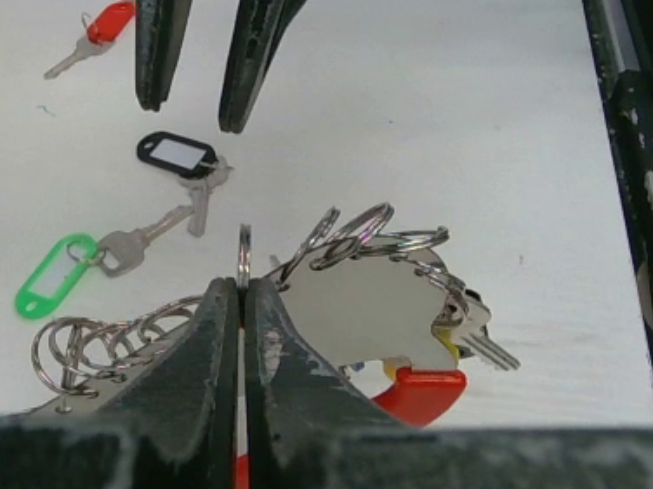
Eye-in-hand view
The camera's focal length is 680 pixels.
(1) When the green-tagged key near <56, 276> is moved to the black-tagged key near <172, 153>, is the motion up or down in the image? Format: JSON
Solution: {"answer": "up"}
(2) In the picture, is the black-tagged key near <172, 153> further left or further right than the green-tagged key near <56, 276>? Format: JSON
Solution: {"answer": "right"}
